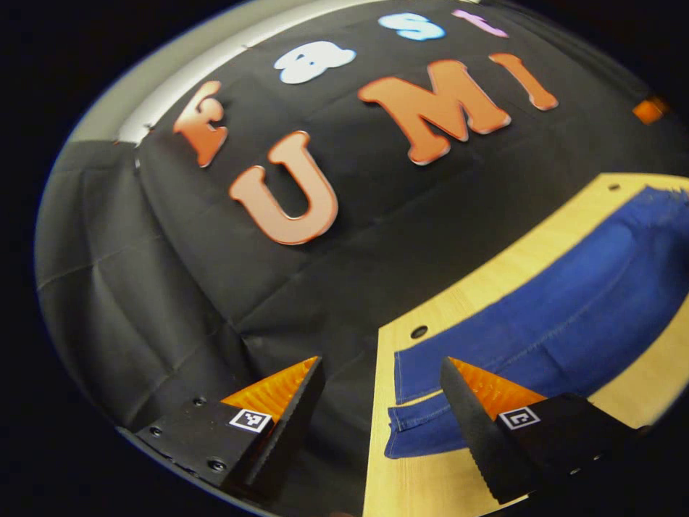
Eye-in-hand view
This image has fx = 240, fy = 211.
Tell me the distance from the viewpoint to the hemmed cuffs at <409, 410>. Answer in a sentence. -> The picture puts the hemmed cuffs at <409, 410> at a depth of 35.1cm.
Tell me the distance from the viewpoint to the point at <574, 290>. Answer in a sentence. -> The picture puts the point at <574, 290> at a depth of 29.2cm.
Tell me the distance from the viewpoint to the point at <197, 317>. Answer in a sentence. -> The picture puts the point at <197, 317> at a depth of 60.4cm.
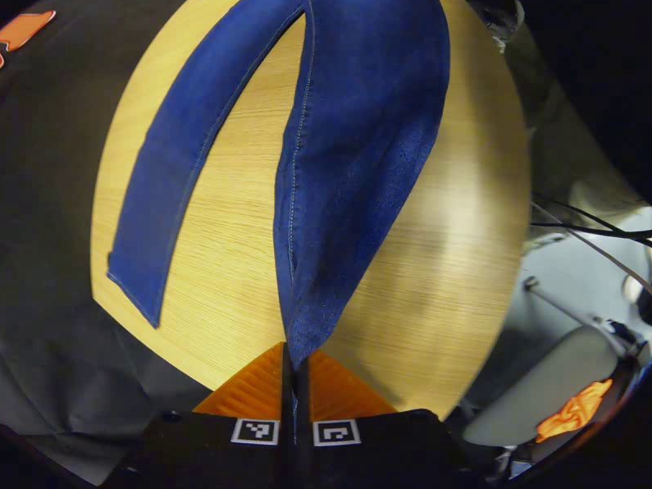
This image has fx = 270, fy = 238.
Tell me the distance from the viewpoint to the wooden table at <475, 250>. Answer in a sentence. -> The picture puts the wooden table at <475, 250> at a depth of 14.9cm.
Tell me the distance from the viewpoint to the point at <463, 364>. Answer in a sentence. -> The picture puts the point at <463, 364> at a depth of 15.4cm.
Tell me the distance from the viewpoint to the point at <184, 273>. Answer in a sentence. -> The picture puts the point at <184, 273> at a depth of 24.5cm.
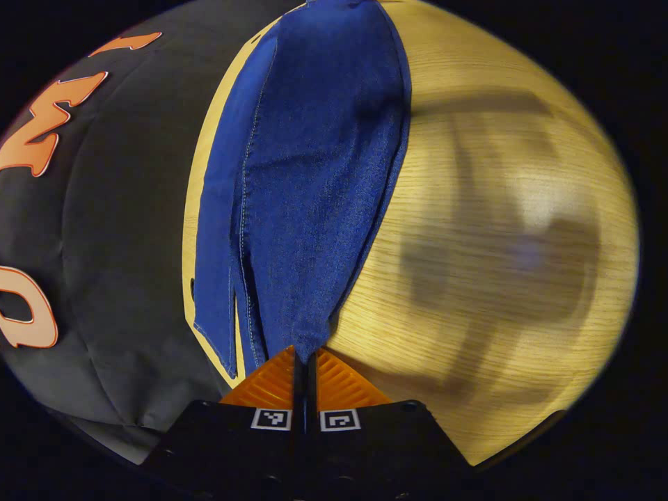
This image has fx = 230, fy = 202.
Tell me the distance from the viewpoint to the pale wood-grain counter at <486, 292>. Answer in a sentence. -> The picture puts the pale wood-grain counter at <486, 292> at a depth of 7.8cm.
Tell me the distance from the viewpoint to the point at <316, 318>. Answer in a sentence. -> The picture puts the point at <316, 318> at a depth of 13.5cm.
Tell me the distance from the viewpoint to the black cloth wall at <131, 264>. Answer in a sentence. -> The picture puts the black cloth wall at <131, 264> at a depth of 35.0cm.
